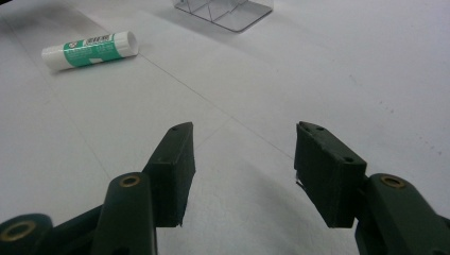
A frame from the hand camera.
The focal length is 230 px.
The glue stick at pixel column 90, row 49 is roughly 2.5 cm across.
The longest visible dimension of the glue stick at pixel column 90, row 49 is 10.1 cm.
